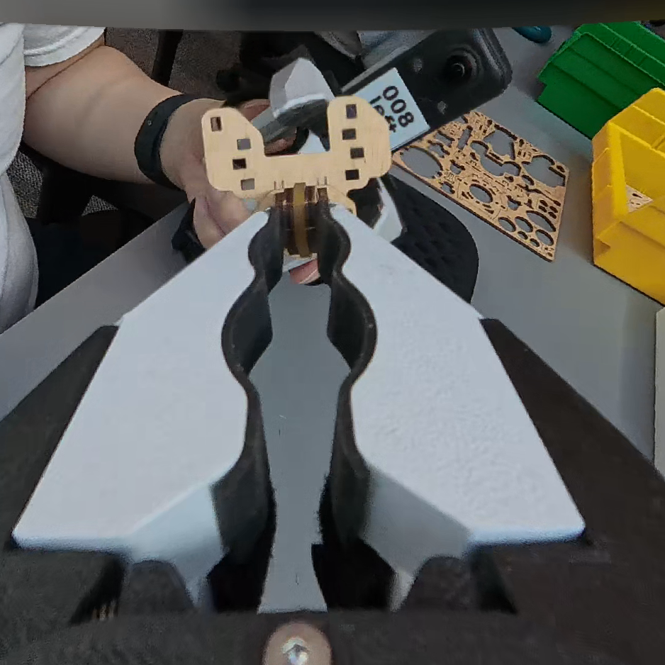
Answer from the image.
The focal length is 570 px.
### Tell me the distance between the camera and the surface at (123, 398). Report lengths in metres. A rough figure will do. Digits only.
0.08

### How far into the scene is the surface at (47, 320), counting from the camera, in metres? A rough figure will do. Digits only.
0.28

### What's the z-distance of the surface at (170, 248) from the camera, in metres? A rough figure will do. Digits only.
0.34

